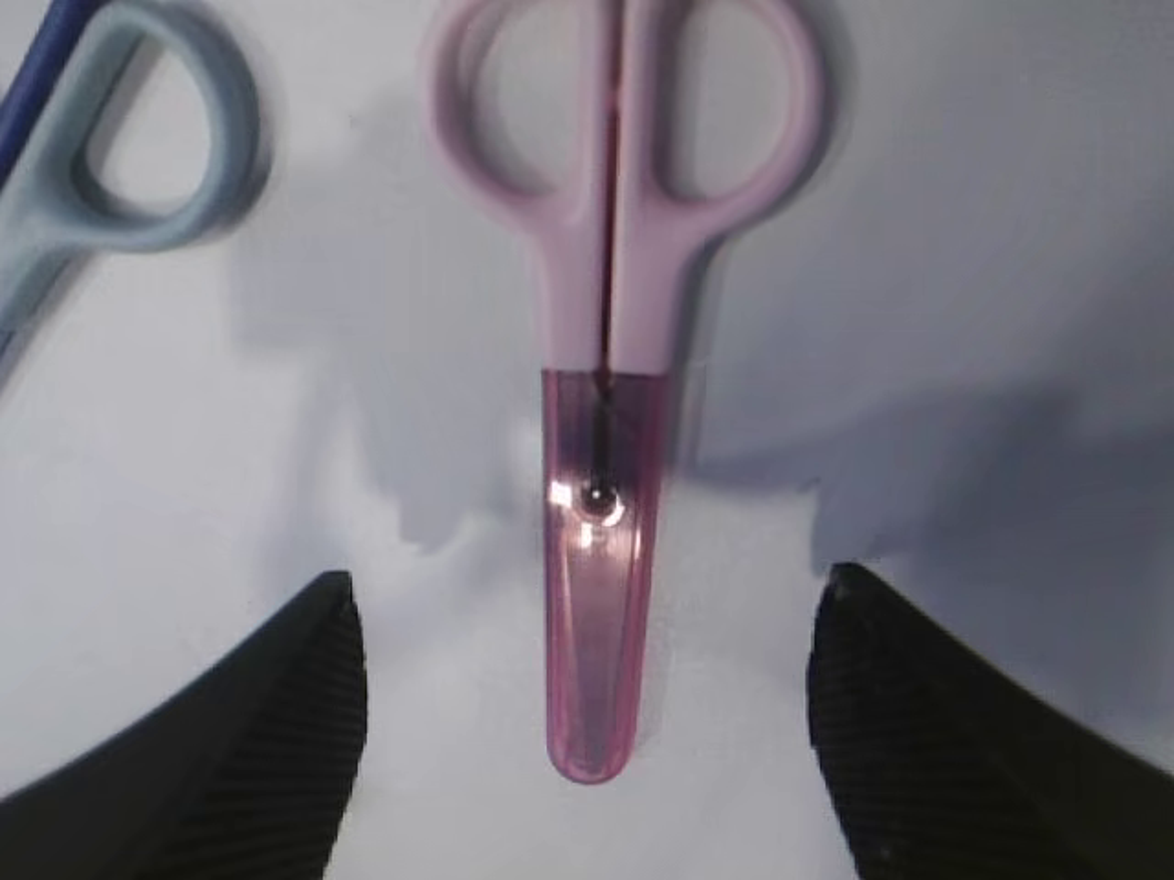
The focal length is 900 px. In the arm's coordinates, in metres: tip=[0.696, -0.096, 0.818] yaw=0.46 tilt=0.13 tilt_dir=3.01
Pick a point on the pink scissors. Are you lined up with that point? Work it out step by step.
Pink scissors: pixel (606, 395)
Going straight down, the gripper lands at: (590, 534)
Gap right in the picture ≈ 0.002 m
Gap up in the picture ≈ 0.021 m
Picture right, in the arm's axes = (cos(yaw), sin(yaw)) = (cos(0.46), sin(0.46)) = (0.896, 0.444)
Picture up, in the arm's axes = (-sin(yaw), cos(yaw)) = (-0.444, 0.896)
Move = gap right × picture right + gap up × picture up = 0.002 × (0.896, 0.444) + 0.021 × (-0.444, 0.896) = (-0.008, 0.020) m
New position = tip + move = (0.696, -0.096) + (-0.008, 0.020) = (0.688, -0.076) m
Distance to move = √((-0.008)² + 0.020²) = 0.022 m
Lined up (within 0.02 m)? 0.022 ≥ 0.02, so no
